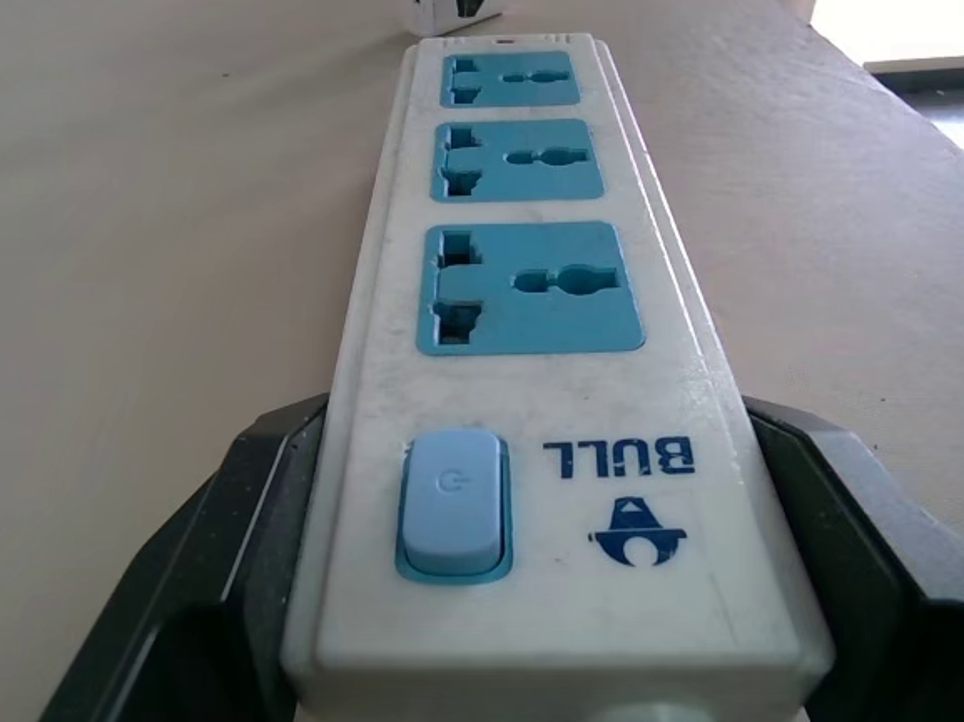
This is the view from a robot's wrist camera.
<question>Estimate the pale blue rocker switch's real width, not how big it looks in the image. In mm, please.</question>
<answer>12 millimetres</answer>
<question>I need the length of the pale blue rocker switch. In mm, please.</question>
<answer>18 millimetres</answer>
